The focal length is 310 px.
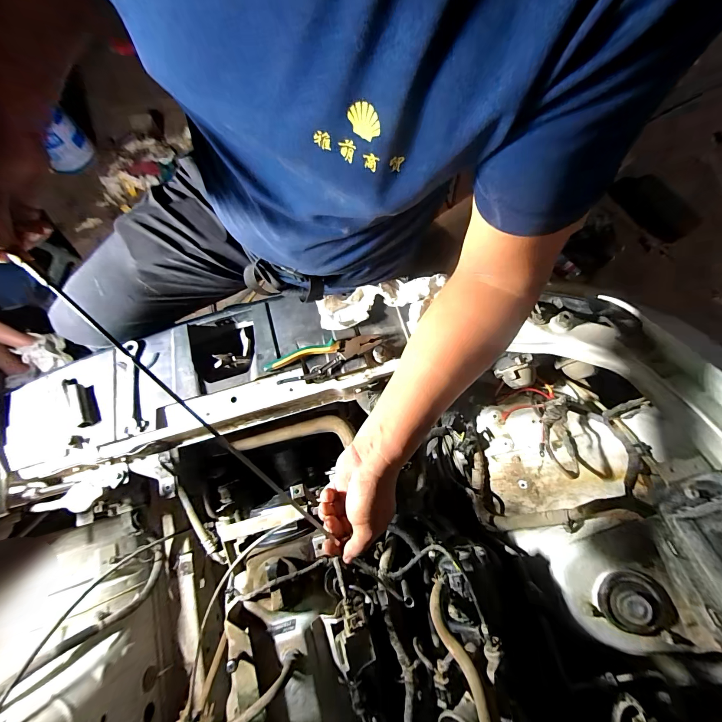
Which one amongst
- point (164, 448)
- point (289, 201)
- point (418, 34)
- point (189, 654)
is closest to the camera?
point (418, 34)

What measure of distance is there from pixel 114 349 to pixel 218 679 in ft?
2.38

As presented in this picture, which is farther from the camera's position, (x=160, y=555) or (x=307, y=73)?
(x=160, y=555)

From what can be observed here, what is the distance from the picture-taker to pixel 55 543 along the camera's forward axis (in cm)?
63.9

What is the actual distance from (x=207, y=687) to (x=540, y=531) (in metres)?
0.75

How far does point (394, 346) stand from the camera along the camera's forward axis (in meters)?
0.53

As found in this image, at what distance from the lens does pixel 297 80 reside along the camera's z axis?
0.20 meters

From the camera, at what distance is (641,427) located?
0.51 meters

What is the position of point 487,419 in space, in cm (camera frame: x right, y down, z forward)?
(28.7, 13.3, 70.6)

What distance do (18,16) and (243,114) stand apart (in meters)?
0.27

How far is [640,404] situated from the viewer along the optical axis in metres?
0.53

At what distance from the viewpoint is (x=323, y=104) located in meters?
0.21

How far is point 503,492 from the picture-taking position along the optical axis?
0.68 metres

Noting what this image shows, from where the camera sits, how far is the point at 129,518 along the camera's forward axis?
2.241 feet

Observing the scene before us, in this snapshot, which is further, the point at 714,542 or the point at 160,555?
the point at 160,555

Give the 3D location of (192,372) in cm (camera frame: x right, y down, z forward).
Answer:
(-28.9, 1.9, 53.5)

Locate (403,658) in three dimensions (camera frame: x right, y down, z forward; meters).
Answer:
(0.061, 0.425, 0.447)

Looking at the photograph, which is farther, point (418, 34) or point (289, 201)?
point (289, 201)

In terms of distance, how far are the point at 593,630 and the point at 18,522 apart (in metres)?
1.02

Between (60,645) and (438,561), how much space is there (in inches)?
28.19

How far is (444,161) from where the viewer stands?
0.22 m

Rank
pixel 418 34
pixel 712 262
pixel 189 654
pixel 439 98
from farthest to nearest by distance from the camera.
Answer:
pixel 712 262, pixel 189 654, pixel 439 98, pixel 418 34

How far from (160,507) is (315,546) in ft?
1.78
